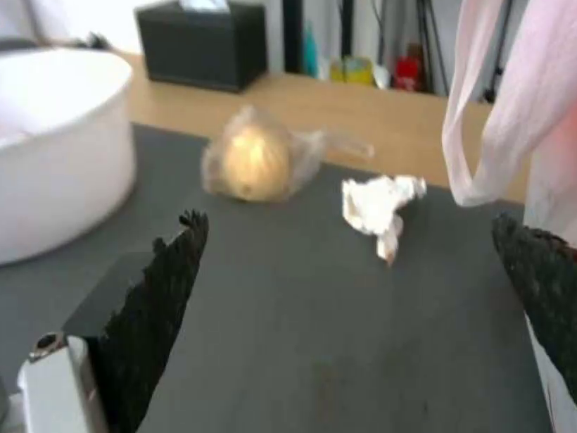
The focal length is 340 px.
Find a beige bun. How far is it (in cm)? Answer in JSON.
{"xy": [254, 158], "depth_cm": 36.2}
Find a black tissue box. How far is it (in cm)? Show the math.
Position in the image: (202, 42)
Endpoints: (142, 45), (267, 47)
Apparent span = sqrt((267 - 142)^2 + (47 - 45)^2) = 125 px
Real span ≈ 23.0 cm
Distance = focal length * real span / apparent span = 340 * 23.0 / 125 = 62.6 cm
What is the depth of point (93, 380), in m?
0.07
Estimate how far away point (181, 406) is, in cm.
22.4
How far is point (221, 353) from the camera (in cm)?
25.1
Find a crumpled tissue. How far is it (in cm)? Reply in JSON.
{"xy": [377, 207], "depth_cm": 31.9}
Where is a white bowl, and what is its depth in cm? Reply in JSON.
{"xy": [47, 148], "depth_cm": 27.6}
